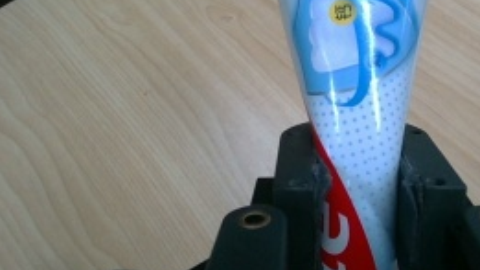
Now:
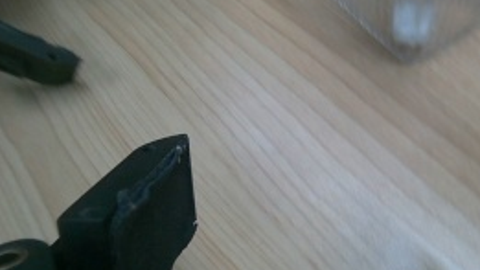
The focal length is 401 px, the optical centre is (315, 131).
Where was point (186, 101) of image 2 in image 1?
out of view
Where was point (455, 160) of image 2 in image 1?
out of view
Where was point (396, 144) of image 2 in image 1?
out of view
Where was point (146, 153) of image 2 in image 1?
on the gripper
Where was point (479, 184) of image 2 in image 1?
out of view
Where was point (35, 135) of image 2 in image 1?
out of view
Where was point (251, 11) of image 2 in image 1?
out of view
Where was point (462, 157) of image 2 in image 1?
out of view
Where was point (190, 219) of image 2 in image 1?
on the gripper
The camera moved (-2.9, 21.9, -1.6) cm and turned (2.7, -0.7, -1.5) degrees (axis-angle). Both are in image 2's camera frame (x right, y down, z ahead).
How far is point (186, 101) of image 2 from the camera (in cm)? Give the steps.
Match in image 1: out of view, so can't triangulate
Depth by eye ~ 18.9 cm
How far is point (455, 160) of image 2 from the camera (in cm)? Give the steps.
Match in image 1: out of view, so can't triangulate
Depth by eye ~ 16.4 cm
